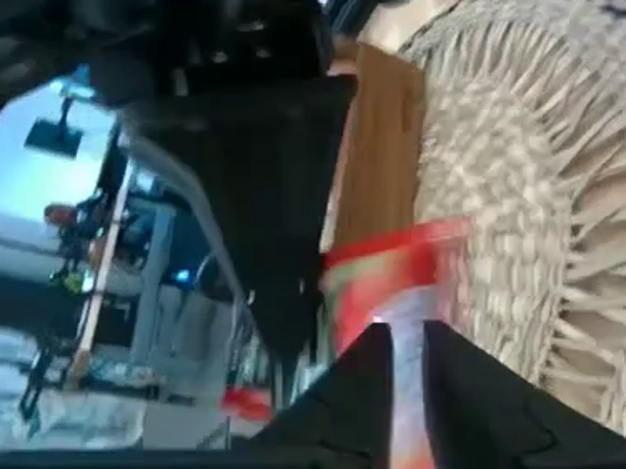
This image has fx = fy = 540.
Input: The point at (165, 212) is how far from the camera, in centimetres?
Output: It's roughly 381.2 cm from the lens.
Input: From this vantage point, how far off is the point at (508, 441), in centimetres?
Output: 5.8 cm from the camera.
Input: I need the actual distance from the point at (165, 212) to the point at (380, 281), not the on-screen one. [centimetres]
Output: About 382.0 cm.
